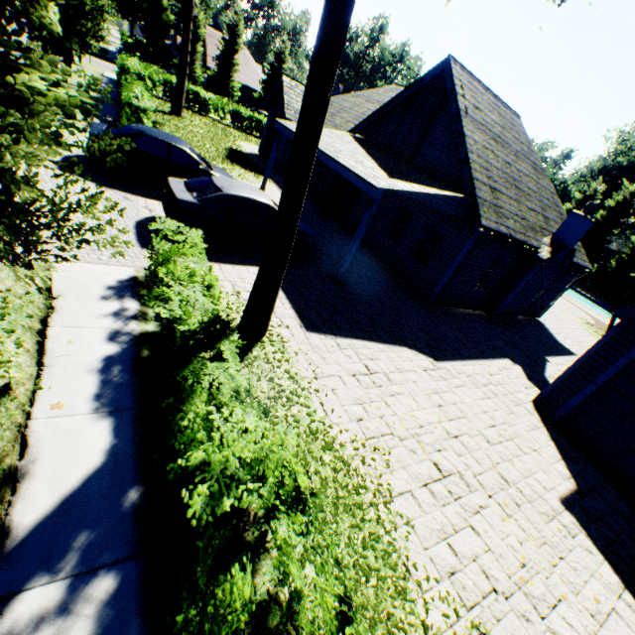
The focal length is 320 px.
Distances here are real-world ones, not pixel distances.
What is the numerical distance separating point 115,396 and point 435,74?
15.3 m

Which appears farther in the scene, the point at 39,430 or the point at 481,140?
the point at 481,140

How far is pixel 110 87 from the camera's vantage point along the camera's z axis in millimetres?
3504

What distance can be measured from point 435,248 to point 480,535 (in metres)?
9.88

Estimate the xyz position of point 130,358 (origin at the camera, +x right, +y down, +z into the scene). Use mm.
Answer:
(-2929, 645, 4973)

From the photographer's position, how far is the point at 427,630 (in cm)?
368

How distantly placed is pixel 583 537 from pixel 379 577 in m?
4.76

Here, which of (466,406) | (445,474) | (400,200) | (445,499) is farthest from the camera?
(400,200)

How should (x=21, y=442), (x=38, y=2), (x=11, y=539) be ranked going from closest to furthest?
(x=38, y=2), (x=11, y=539), (x=21, y=442)

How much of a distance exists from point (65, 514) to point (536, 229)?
53.9ft

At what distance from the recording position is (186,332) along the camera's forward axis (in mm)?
4480

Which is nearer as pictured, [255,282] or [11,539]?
[11,539]

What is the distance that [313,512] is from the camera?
282 cm

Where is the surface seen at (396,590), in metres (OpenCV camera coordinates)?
(0.97, 3.36, 3.90)

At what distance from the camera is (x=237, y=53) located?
4109cm

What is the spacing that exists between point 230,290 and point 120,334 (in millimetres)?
2968

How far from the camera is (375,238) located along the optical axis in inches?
603

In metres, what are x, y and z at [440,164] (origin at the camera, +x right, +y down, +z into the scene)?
(4.85, -6.06, 12.55)

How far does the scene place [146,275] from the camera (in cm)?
655

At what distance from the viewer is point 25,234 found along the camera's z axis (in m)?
3.25

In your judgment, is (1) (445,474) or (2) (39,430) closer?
(2) (39,430)

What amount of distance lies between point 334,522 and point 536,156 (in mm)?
18402

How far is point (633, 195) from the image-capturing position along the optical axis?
1587 inches
